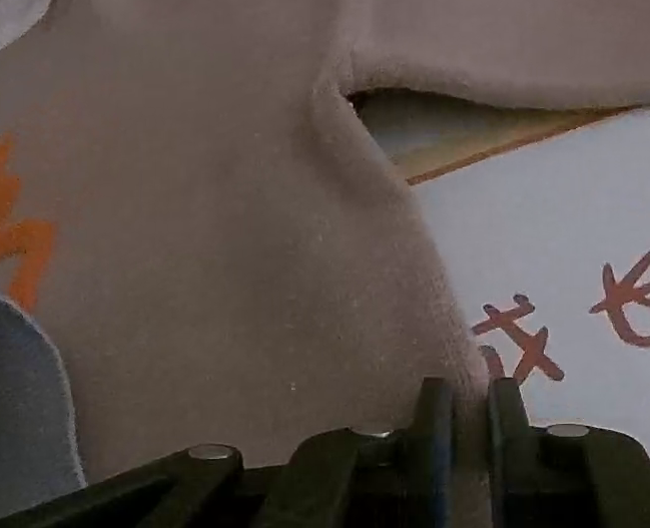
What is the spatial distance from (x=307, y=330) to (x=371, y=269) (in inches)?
0.79

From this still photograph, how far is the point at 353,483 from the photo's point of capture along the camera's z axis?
8.7 cm

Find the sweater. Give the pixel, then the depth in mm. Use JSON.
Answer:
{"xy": [248, 154], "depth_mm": 202}

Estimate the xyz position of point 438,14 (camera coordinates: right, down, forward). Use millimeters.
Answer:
(32, -73, 208)

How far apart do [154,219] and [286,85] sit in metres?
0.055

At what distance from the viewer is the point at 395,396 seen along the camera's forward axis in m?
0.150

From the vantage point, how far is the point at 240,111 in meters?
0.213

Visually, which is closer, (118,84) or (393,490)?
(393,490)

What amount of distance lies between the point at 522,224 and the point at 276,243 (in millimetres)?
64

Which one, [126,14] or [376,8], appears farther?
[126,14]

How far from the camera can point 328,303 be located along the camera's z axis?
0.170 metres

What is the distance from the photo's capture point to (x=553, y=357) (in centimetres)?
16.7

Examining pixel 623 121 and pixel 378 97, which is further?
pixel 378 97

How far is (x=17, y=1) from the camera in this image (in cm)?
41.7

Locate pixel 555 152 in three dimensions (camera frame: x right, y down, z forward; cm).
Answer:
(6.4, -3.1, 19.9)

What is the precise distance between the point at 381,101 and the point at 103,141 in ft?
0.285

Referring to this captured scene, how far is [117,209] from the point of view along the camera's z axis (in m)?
0.207

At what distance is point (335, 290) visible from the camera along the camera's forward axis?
171 millimetres
